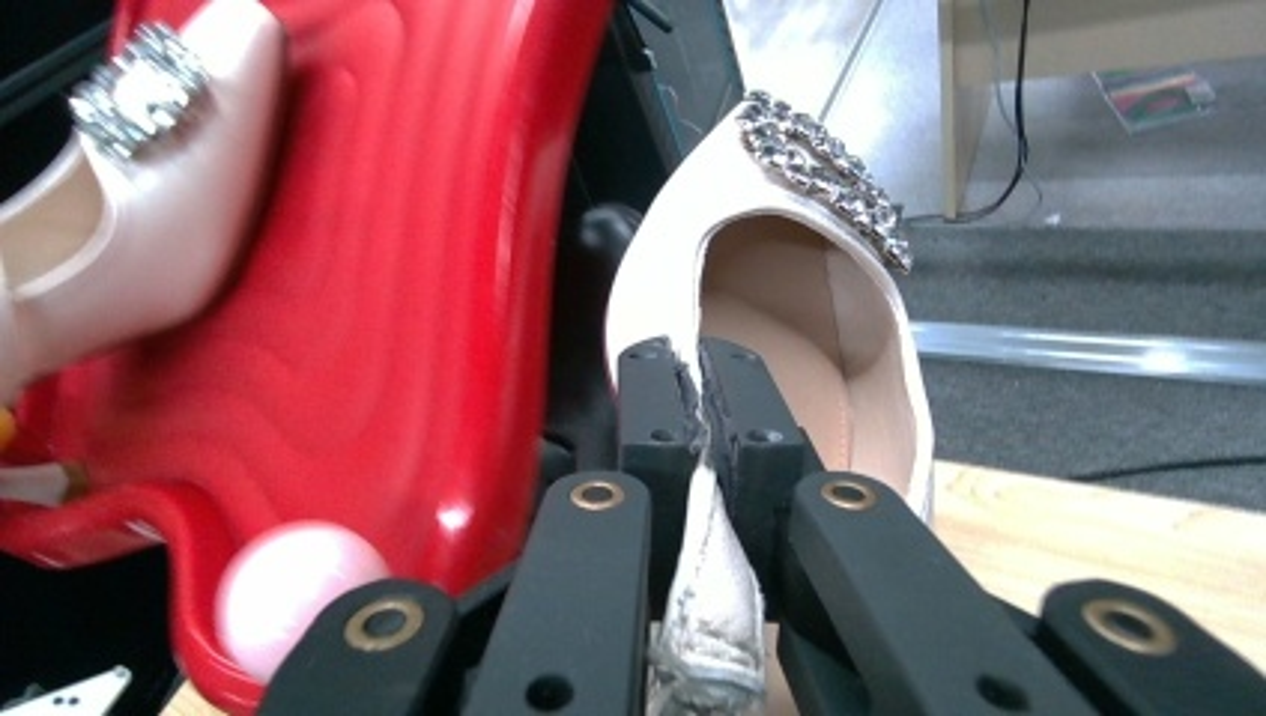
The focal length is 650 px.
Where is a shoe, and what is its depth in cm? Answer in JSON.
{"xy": [123, 228], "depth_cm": 20.0}
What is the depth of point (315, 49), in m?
0.233
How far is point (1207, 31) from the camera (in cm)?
110.3
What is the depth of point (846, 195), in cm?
15.1
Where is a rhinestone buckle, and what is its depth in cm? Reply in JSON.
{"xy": [132, 99], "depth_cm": 20.5}
